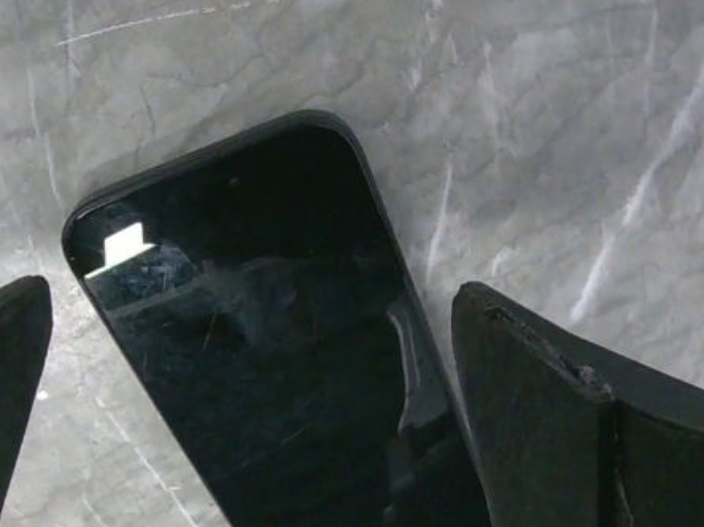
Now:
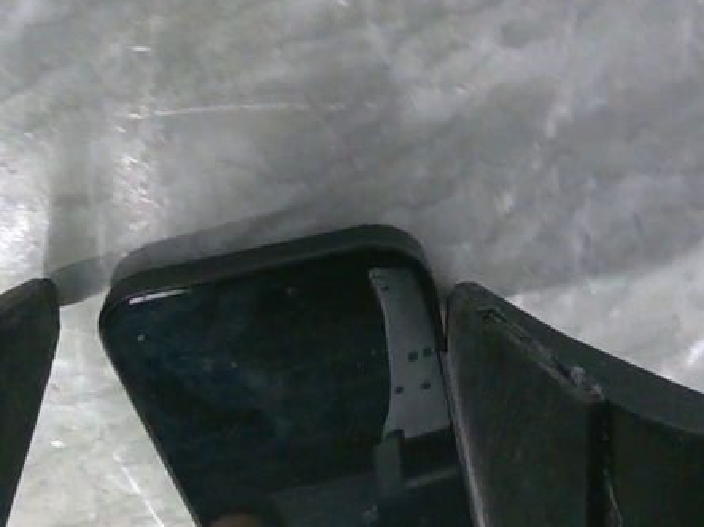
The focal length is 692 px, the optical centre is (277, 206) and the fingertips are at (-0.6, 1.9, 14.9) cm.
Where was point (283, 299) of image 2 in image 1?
[228, 191]
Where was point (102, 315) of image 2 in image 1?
[60, 239]
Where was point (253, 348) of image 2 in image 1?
[208, 244]
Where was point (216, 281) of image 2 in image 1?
[161, 182]
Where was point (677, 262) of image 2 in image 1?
[588, 117]
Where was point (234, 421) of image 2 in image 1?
[205, 331]
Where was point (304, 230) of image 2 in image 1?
[234, 130]
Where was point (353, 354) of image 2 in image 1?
[304, 241]
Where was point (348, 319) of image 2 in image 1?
[293, 201]
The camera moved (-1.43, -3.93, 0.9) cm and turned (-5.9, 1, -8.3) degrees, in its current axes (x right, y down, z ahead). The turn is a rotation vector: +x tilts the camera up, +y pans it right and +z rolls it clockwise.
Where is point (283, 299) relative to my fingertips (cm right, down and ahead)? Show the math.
Same point in image 1: (228, 191)
Lens distortion: small
Corrected for the turn = (228, 191) rotated by (5.9, -1, 8.3) degrees = (223, 112)
Parallax in y = 112 - 299 = -187 px
Pixels from centre = 112 - 206 = -94 px
Depth = (focal length * move down - pixels from centre * move ahead) / parallax = (692 * (-3.93) - (-94) * 0.9) / (-187) = (-2719.56 - (-84.6)) / (-187) = -2634.96 / (-187) = 14.1 cm
Right of the camera = (x - centre x) * depth / focal length = (283 - 277) * 14.1 / 692 = 0.1 cm
Down from the camera = (y - centre y) * depth / focal length = (299 - 206) * 14.1 / 692 = 1.9 cm
Offset = (right, down, depth) - fingertips = (0.1, 1.9, 14.1) - (-0.6, 1.9, 14.9) = (0.7, 0.0, -0.8) cm
Between the fingers? yes
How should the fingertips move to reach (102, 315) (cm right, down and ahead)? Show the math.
Same point in image 1: (60, 239)
Lens distortion: small
Corrected for the turn = (60, 239) rotated by (5.9, -1, 8.3) degrees = (49, 135)
Parallax in y = 135 - 315 = -180 px
Pixels from centre = 135 - 206 = -71 px
Depth = (focal length * move down - pixels from centre * move ahead) / parallax = (692 * (-3.93) - (-71) * 0.9) / (-180) = (-2719.56 - (-63.9)) / (-180) = -2655.66 / (-180) = 14.8 cm
Right of the camera = (x - centre x) * depth / focal length = (102 - 277) * 14.8 / 692 = -3.7 cm
Down from the camera = (y - centre y) * depth / focal length = (315 - 206) * 14.8 / 692 = 2.3 cm
Offset = (right, down, depth) - fingertips = (-3.7, 2.3, 14.8) - (-0.6, 1.9, 14.9) = (-3.1, 0.4, -0.1) cm
Between the fingers? maybe
